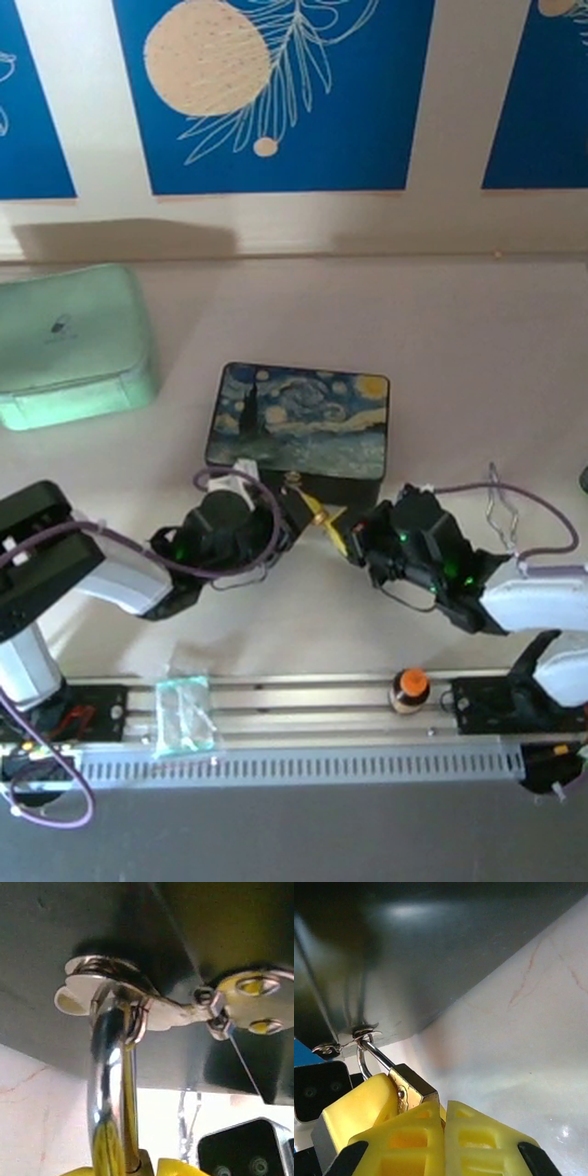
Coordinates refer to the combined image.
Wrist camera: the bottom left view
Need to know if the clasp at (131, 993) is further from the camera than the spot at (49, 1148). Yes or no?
No
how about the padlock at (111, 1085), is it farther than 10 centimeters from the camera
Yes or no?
No
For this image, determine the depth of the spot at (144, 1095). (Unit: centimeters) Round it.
27
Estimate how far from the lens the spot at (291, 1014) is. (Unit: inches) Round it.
3
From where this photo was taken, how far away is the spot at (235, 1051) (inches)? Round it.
5
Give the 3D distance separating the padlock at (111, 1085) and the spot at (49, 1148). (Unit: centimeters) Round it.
12
